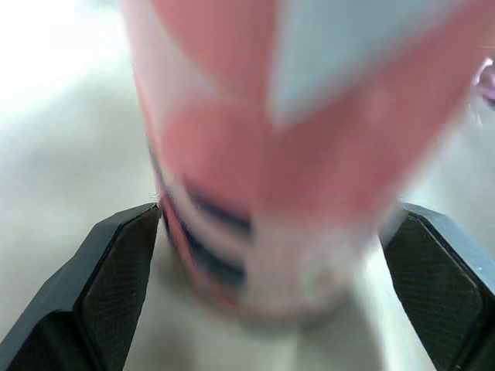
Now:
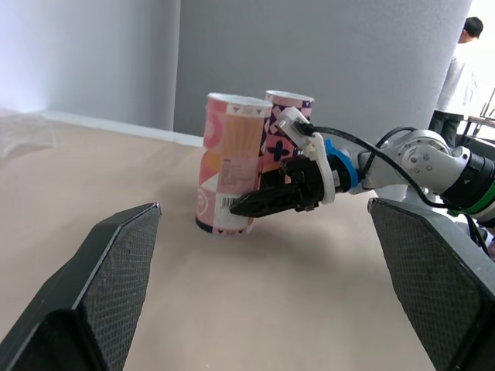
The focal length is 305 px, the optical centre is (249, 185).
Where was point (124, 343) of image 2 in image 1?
on the gripper
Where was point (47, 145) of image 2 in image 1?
out of view
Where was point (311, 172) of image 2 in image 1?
out of view
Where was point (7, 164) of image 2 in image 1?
out of view
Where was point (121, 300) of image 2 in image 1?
on the gripper
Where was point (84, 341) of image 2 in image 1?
on the gripper
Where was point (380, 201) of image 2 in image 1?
on the gripper
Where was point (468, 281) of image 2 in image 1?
on the gripper
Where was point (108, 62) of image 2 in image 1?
out of view
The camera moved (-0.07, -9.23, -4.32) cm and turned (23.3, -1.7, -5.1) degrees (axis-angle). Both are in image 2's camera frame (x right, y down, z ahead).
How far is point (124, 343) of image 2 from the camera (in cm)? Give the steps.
Same point in image 1: it moves with the camera, so can't triangulate
Depth by eye ≈ 7.2 cm
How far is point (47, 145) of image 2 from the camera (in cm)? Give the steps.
Same point in image 1: out of view, so can't triangulate
Depth by eye ≈ 49.6 cm
